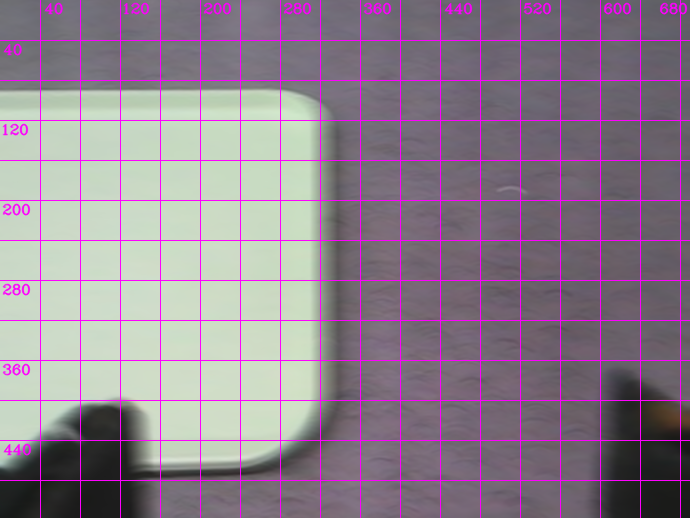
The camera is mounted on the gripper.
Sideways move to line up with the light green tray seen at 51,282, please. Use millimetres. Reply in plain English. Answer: The arm's lateral step to align the jaws with the light green tray seen at 51,282 is 154 millimeters to the left.
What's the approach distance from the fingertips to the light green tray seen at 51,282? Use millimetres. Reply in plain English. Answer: In the pointing direction, the distance still to close between the jaws and the light green tray seen at 51,282 is 281 millimeters.
